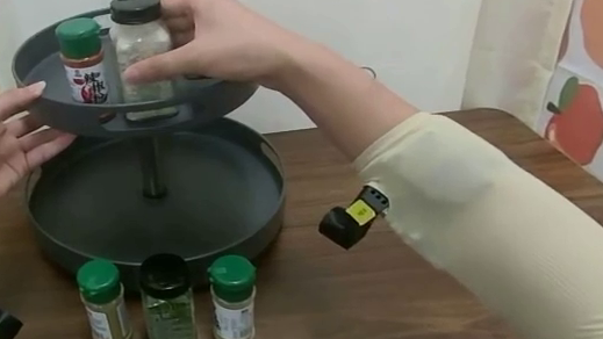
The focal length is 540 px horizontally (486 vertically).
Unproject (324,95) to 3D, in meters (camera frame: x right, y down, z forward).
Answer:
(0.015, -0.057, 0.393)

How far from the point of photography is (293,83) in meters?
0.396

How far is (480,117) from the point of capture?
2.801 feet

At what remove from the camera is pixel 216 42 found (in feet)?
1.305

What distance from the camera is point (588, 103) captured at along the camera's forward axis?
0.747m

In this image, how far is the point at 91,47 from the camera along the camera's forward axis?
40.9 cm

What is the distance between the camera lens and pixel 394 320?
0.562 m

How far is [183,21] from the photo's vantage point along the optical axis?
449 millimetres

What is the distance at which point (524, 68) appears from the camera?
81.9 centimetres

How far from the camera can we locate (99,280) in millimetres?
433

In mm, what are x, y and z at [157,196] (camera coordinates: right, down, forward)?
(-166, 38, 633)

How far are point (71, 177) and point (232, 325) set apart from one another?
332 mm

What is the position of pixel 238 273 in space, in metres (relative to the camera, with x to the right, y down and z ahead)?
(-0.051, 0.096, 0.462)
